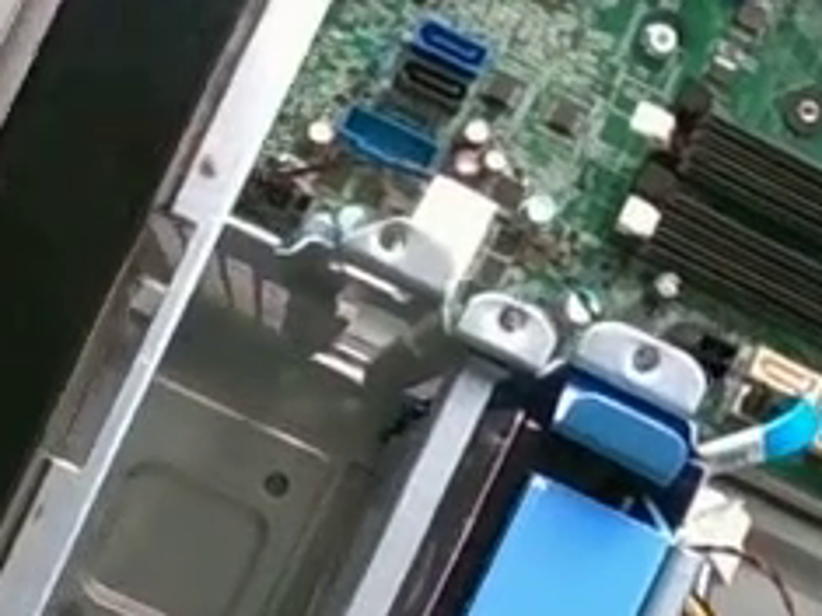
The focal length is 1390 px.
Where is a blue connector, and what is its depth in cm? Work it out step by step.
Position in the image: (379, 134)
Edge pixels: (339, 124), (435, 157)
Size in pixels = √((435 − 339)² + (157 − 124)²) = 102 px
Physical size ≈ 2.3 cm
Depth = focal length × physical size / size in pixels = 1390 × 2.3 / 102 = 31.3 cm
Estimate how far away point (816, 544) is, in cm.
34.1
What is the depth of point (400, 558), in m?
0.183
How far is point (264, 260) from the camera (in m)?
0.201
